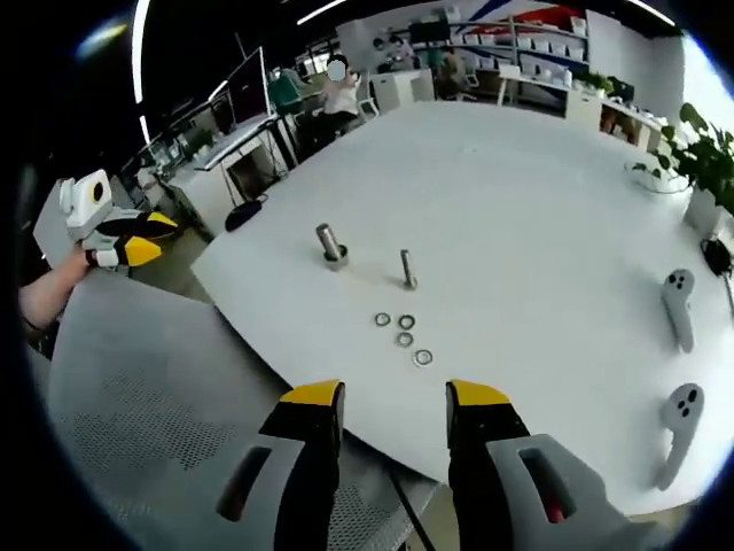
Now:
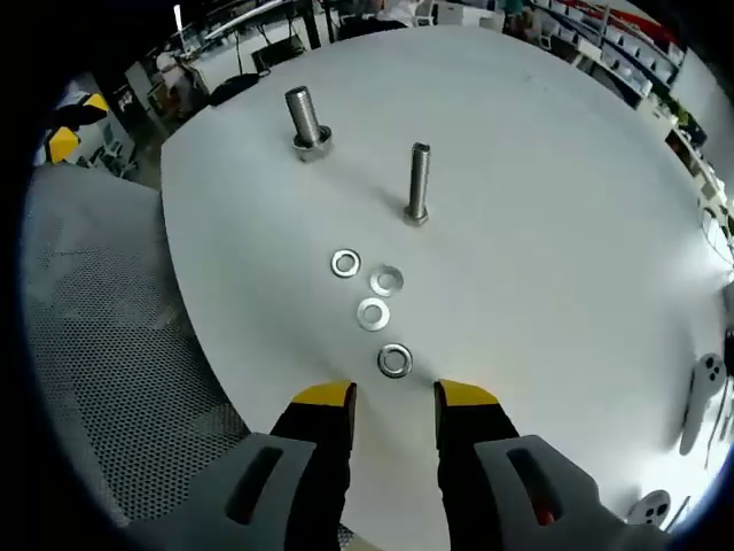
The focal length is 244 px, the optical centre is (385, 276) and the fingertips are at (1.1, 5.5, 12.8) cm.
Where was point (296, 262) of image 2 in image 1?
[353, 330]
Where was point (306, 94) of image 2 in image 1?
[329, 229]
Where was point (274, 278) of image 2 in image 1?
[343, 342]
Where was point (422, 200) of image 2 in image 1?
[412, 275]
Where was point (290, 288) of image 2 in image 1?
[355, 344]
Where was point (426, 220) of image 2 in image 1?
[417, 285]
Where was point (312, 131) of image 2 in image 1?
[336, 251]
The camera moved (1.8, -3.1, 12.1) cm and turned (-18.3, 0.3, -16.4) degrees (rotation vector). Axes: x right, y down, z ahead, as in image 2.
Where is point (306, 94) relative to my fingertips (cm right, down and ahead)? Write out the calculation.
Same point in image 1: (329, 229)
Lens distortion: too large to triangulate
Depth by eye ~ 13.7 cm
Right of the camera ~ -5.9 cm
Down from the camera ~ -13.5 cm
From the fingertips = (right, down, depth) - fingertips = (-5.9, -13.5, 13.7) - (1.1, 5.5, 12.8) = (-7.0, -19.0, 0.9) cm
Between the fingers? no
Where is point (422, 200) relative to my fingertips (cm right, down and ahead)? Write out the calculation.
Same point in image 1: (412, 275)
Lens distortion: small
With the camera's turn undone = (412, 275) rotated by (18.3, -0.3, 16.4) degrees = (423, 203)
Disparity in y = 203 - 200 = 3 px, too small to triangulate
Depth by eye ~ 13.9 cm
Right of the camera ~ 2.2 cm
Down from the camera ~ -4.5 cm
From the fingertips = (right, down, depth) - fingertips = (2.2, -4.5, 13.9) - (1.1, 5.5, 12.8) = (1.1, -10.0, 1.1) cm
Between the fingers? no
